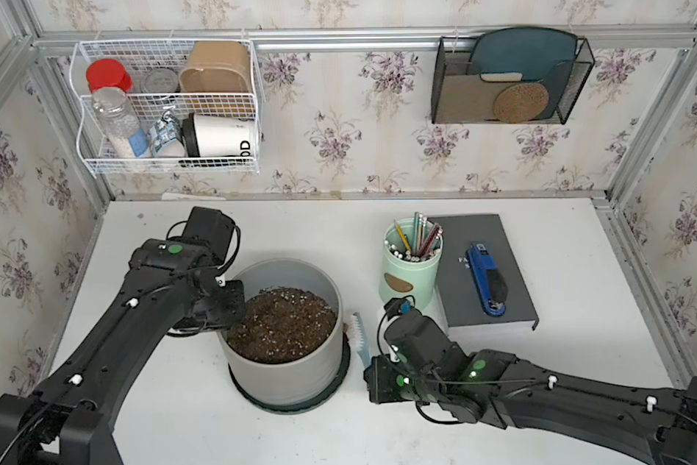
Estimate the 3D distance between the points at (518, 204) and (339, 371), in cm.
60.6
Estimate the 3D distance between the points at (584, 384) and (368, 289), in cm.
56.6
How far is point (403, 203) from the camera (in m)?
1.25
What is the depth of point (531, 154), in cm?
120.6
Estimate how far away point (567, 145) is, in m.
1.18
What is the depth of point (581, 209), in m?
1.21
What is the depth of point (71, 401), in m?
0.44
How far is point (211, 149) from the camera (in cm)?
94.8
